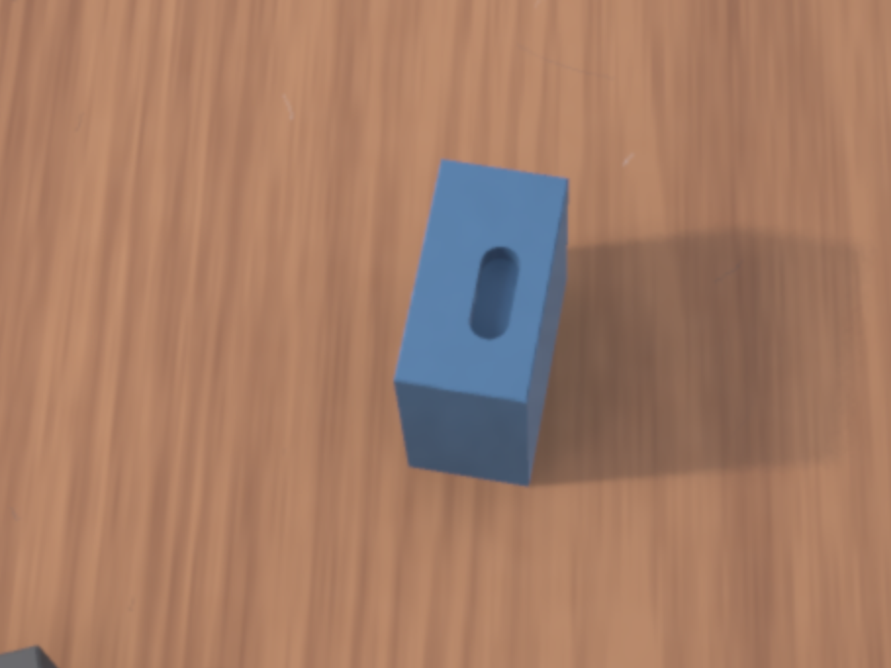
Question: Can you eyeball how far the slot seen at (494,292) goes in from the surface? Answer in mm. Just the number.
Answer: 7

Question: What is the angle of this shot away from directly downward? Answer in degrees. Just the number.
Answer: 23

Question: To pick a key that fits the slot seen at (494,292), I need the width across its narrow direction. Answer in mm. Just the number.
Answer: 10

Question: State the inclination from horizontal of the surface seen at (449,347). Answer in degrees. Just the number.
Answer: 0

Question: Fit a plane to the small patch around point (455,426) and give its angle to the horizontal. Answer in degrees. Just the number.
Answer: 90

